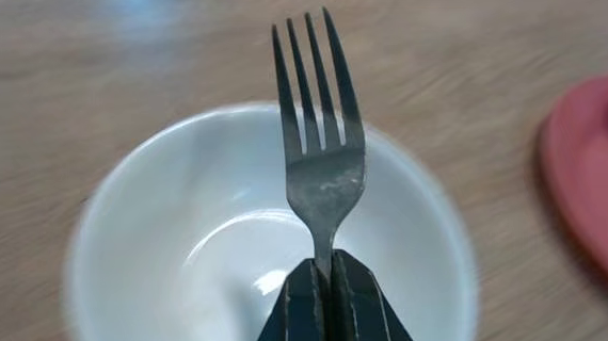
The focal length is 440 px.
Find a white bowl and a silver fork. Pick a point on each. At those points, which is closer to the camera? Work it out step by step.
White bowl: pixel (189, 241), depth ≈ 18.4 cm
Silver fork: pixel (325, 175), depth ≈ 12.1 cm
Depths: 12.1 < 18.4
Closer to the camera: silver fork
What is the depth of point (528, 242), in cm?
22.3
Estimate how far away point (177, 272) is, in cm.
17.7
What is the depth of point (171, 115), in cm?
23.7
